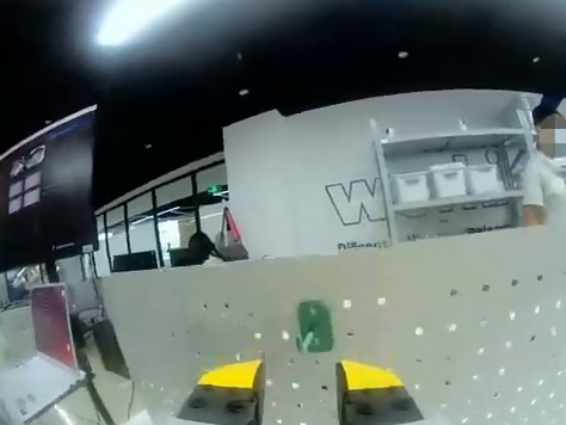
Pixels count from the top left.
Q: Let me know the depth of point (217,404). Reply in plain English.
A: About 0.06 m.
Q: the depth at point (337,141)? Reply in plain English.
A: That's 2.69 m.
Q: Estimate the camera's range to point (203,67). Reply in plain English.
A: Somewhere near 1.99 m.
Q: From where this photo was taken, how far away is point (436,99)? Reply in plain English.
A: Depth: 2.29 m.
